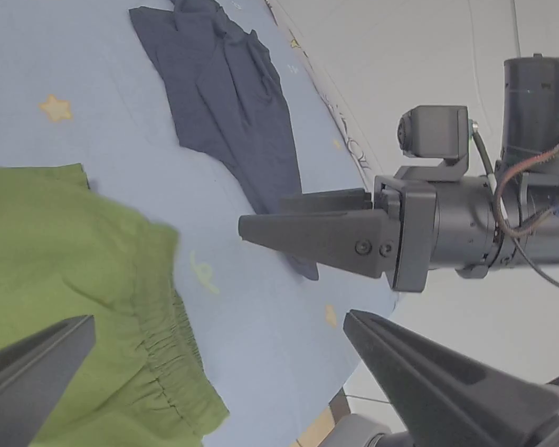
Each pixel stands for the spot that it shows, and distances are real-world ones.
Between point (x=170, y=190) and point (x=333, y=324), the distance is 31.3 cm.
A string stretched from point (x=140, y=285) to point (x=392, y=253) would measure 16.7 cm.
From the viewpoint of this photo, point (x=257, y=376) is 28.9 cm away.
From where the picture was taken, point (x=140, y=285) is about 18.3 cm away.
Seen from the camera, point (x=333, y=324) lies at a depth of 42.0 cm.
